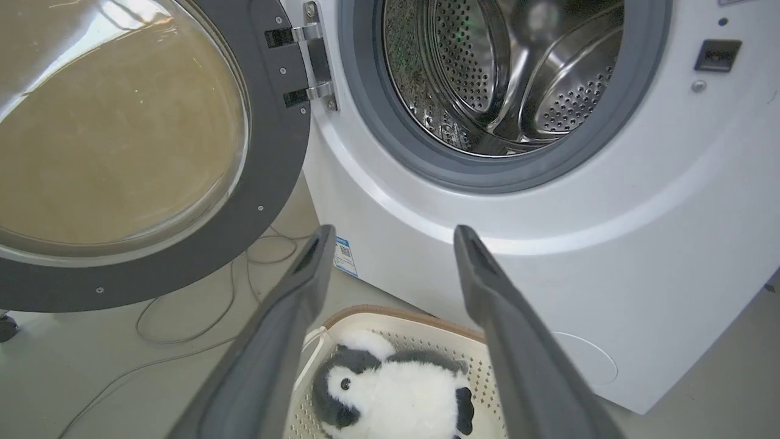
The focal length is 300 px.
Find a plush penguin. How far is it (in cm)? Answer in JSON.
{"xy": [399, 398], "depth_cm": 36.7}
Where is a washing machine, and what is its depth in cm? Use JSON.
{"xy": [553, 122], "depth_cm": 62.1}
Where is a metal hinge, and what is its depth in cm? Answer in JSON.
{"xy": [307, 34], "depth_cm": 38.3}
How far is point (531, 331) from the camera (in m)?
0.067
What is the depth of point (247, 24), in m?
0.344
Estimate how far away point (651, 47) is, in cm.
21.9
